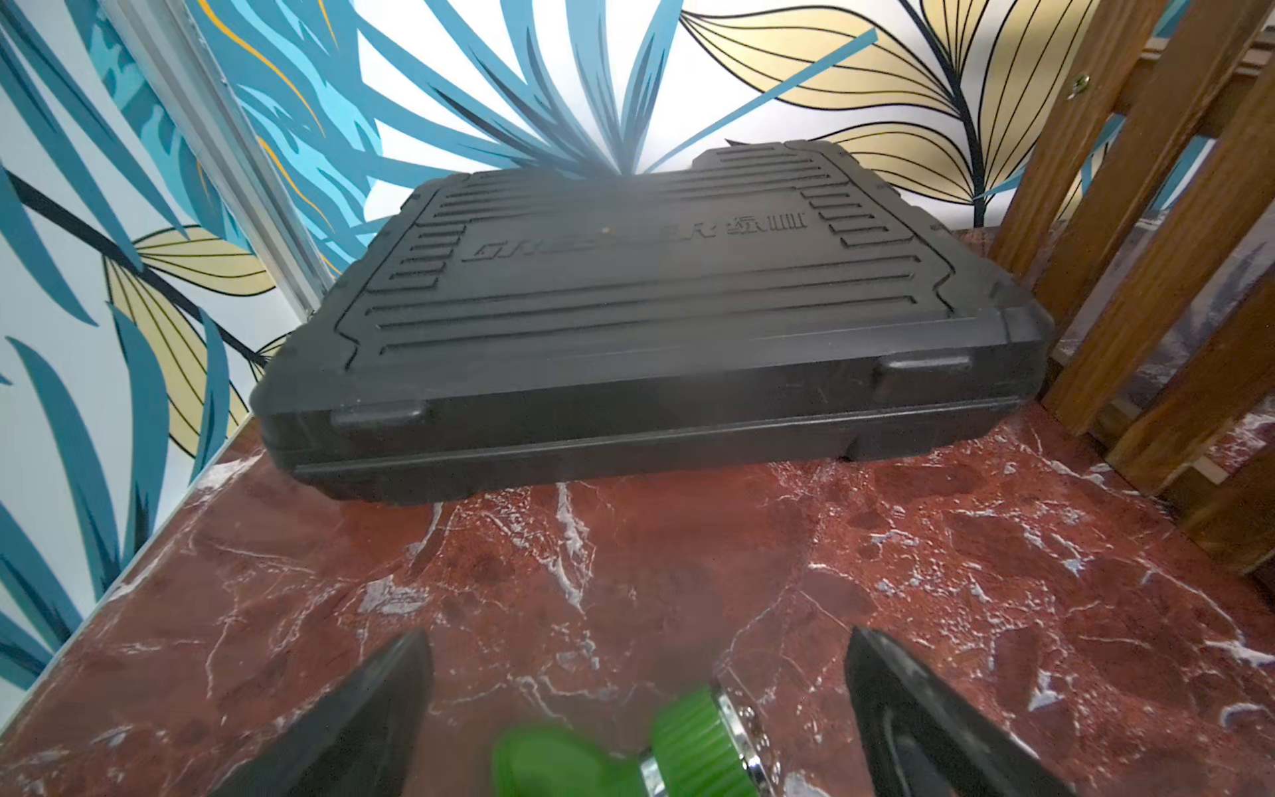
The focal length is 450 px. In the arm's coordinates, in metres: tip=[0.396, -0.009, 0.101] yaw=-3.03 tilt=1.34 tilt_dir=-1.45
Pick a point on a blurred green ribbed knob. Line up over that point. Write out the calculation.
Blurred green ribbed knob: pixel (689, 730)
Where the gripper would land: (646, 737)
Error right in the image ≈ 0.012 m
Error up in the image ≈ 0.001 m
Image right, in the arm's axes = (cos(yaw), sin(yaw)) = (cos(-3.03), sin(-3.03)) = (-0.994, -0.111)
Image up, in the arm's axes = (-sin(yaw), cos(yaw)) = (0.111, -0.994)
Move = error right × image right + error up × image up = 0.012 × (-0.994, -0.111) + 0.001 × (0.111, -0.994) = (-0.012, -0.002) m
Goal = tip + move = (0.396, -0.009) + (-0.012, -0.002) = (0.384, -0.011) m
Length of the move = √((-0.012)² + (-0.002)²) = 0.012 m
Lined up already (within 0.02 m)? 0.012 < 0.02, so yes
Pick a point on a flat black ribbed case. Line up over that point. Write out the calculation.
Flat black ribbed case: pixel (620, 309)
Where the gripper would land: (646, 737)
Error right in the image ≈ -0.009 m
Error up in the image ≈ 0.151 m
Image right, in the arm's axes = (cos(yaw), sin(yaw)) = (cos(-3.03), sin(-3.03)) = (-0.994, -0.111)
Image up, in the arm's axes = (-sin(yaw), cos(yaw)) = (0.111, -0.994)
Move = error right × image right + error up × image up = -0.009 × (-0.994, -0.111) + 0.151 × (0.111, -0.994) = (0.026, -0.149) m
Goal = tip + move = (0.396, -0.009) + (0.026, -0.149) = (0.422, -0.158) m
Length of the move = √(0.026² + (-0.149)²) = 0.151 m
Lined up already (within 0.02 m)? 0.151 ≥ 0.02, so no
